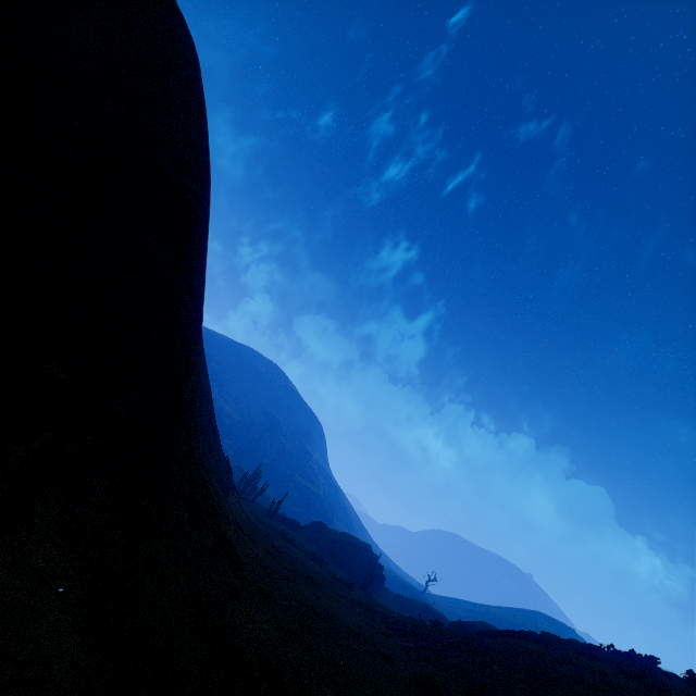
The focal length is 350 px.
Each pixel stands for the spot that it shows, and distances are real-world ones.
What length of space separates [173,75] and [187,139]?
1.78m

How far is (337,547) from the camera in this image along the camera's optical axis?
5162cm

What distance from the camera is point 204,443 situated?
17.9 m

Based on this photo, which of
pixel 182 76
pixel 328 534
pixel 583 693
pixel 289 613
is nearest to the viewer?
pixel 583 693

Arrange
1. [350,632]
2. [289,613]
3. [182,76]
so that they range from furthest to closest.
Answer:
[350,632] → [182,76] → [289,613]

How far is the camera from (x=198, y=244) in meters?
9.46

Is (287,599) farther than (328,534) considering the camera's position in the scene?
No

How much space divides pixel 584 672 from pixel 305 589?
1061cm

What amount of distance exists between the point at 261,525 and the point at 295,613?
20.0 metres

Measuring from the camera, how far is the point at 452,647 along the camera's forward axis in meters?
14.2

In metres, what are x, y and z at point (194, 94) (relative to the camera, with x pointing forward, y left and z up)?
(10.80, 4.78, 7.88)

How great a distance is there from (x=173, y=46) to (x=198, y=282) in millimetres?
7295

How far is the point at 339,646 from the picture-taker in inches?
401

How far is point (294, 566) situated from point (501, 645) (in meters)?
10.6

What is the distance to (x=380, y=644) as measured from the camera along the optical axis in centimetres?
1334

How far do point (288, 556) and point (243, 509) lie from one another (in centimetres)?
520

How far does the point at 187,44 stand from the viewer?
35.2 feet

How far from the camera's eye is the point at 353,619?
16188 mm

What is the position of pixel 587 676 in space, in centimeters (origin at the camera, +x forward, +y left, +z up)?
(1209, -833, -1143)

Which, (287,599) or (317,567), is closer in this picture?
(287,599)

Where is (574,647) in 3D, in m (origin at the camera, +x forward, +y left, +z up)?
(17.94, -11.69, -15.44)

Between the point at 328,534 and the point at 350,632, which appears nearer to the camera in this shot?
the point at 350,632

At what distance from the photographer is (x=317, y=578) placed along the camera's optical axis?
840 inches
